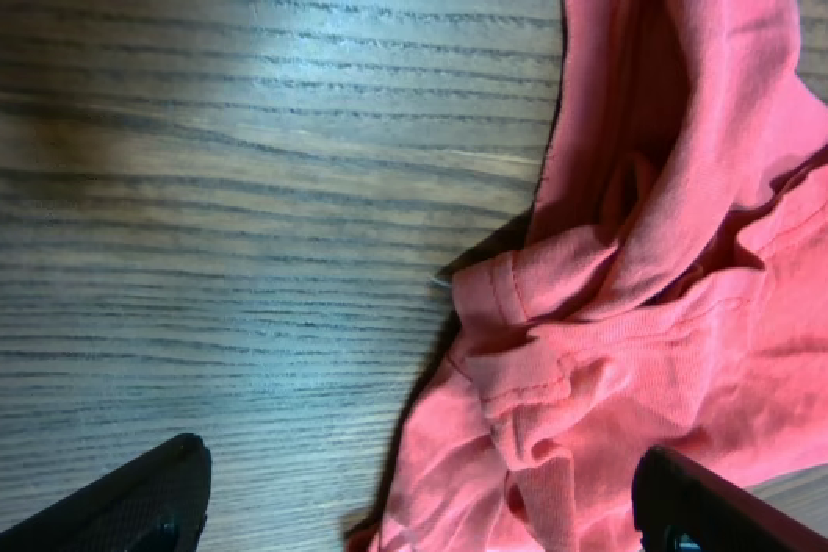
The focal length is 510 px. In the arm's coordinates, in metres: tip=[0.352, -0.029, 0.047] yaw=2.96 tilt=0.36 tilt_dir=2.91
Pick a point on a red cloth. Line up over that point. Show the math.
Red cloth: at (697, 322)
Spot straight below the gripper: (351, 316)
Offset right in the image ≈ 0.105 m
Offset up in the image ≈ -0.010 m
Image right, in the arm's axes = (cos(yaw), sin(yaw)) = (cos(2.96), sin(2.96)) = (-0.984, 0.181)
Image up, in the arm's axes = (-sin(yaw), cos(yaw)) = (-0.181, -0.984)
Move = offset right × image right + offset up × image up = 0.105 × (-0.984, 0.181) + (-0.010) × (-0.181, -0.984) = (-0.102, 0.029) m
Goal = tip + move = (0.352, -0.029) + (-0.102, 0.029) = (0.250, 0.000) m
Distance to move = √((-0.102)² + 0.029²) = 0.106 m
Lined up before moving (within 0.02 m)? 0.106 ≥ 0.02, so no
